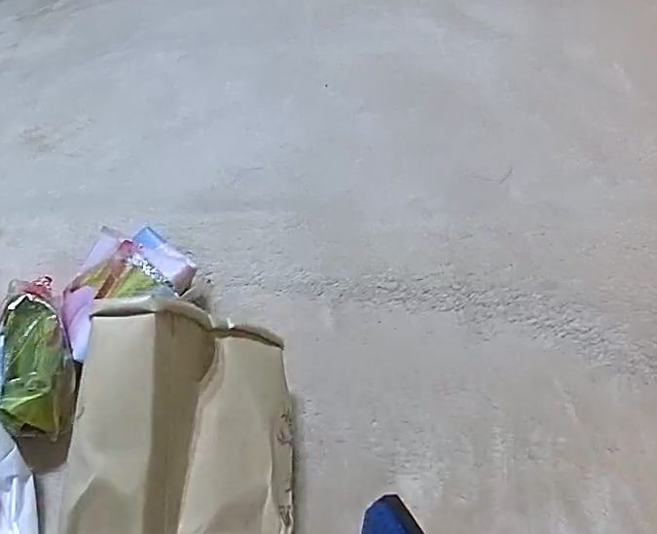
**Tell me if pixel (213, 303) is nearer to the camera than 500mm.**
yep

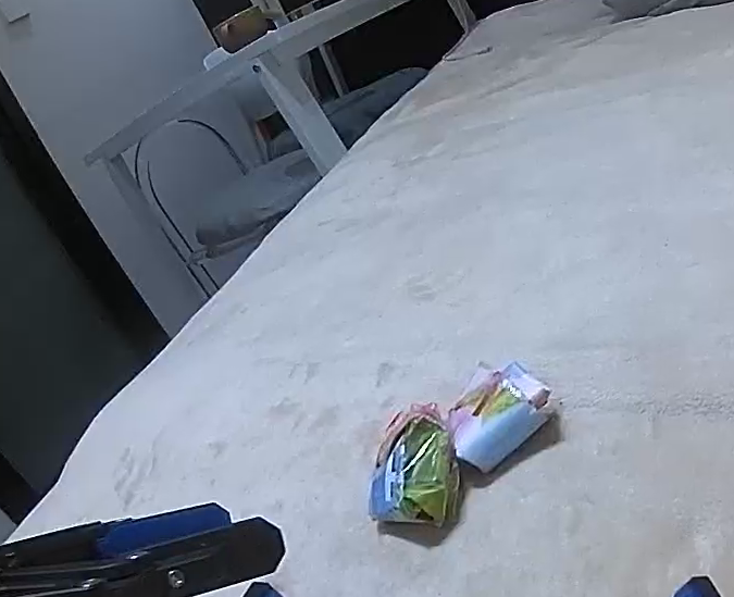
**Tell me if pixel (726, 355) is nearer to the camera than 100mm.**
nope

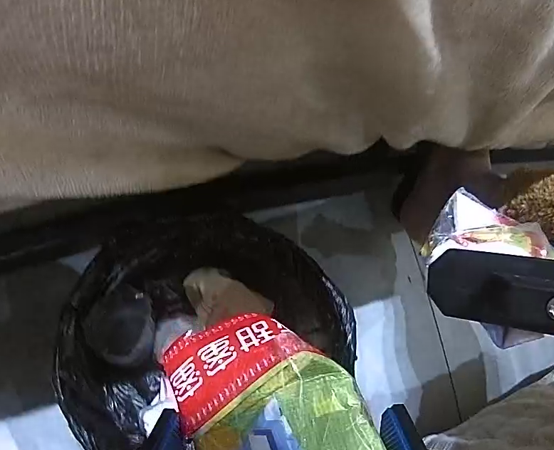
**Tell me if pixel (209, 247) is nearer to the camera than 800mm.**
yep

